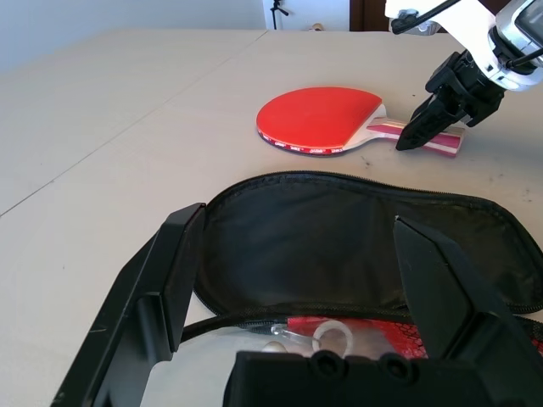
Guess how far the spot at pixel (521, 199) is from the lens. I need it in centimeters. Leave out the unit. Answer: 28.4
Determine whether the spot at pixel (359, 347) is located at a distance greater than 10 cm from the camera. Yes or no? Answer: Yes.
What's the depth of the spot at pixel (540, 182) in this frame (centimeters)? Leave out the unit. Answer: 29.4
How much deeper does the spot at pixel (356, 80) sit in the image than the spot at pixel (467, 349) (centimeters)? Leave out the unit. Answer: 40.4
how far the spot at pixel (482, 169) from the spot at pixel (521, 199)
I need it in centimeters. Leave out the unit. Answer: 4.6
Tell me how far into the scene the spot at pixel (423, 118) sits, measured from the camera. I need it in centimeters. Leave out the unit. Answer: 32.2
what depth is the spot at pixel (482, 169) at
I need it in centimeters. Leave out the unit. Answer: 31.7
